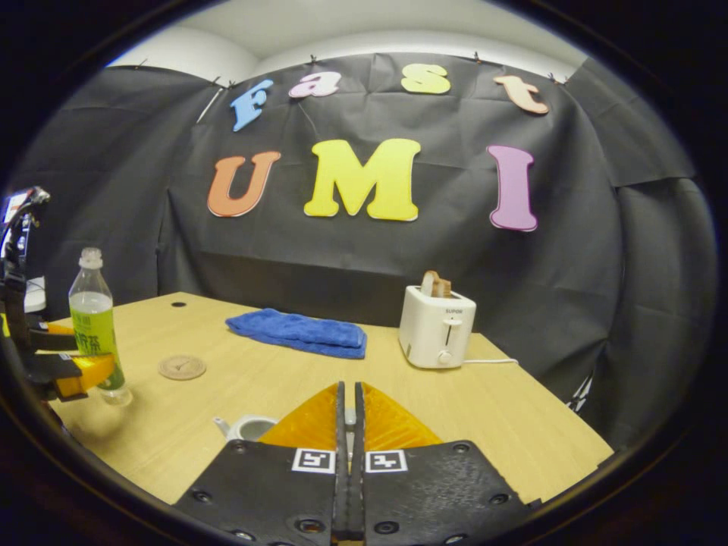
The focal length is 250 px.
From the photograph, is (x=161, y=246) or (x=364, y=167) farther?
(x=161, y=246)

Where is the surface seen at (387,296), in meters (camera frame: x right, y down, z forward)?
(0.068, 0.075, 0.682)

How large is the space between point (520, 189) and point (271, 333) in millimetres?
802

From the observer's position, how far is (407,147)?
64.6 cm

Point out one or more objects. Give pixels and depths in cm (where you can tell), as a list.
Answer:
- round coaster [182,367]: 30.8 cm
- white toaster [437,326]: 44.0 cm
- open teapot [248,428]: 16.7 cm
- folded blue towel [299,332]: 54.3 cm
- teapot lid [349,416]

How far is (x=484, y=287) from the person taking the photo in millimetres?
633

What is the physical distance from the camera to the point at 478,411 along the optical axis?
29.0cm

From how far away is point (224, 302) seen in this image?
762mm

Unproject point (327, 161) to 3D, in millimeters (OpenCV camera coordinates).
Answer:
(-114, -415, 703)

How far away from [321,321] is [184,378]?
0.40m

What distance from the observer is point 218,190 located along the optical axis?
76.9cm

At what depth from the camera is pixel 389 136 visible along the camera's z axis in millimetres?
657

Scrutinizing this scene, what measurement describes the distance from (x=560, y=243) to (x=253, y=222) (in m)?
0.99

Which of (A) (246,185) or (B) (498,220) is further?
(A) (246,185)

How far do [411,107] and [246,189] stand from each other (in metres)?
0.68

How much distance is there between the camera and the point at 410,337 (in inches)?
19.81

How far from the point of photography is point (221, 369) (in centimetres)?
34.8

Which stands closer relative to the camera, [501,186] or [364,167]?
[501,186]
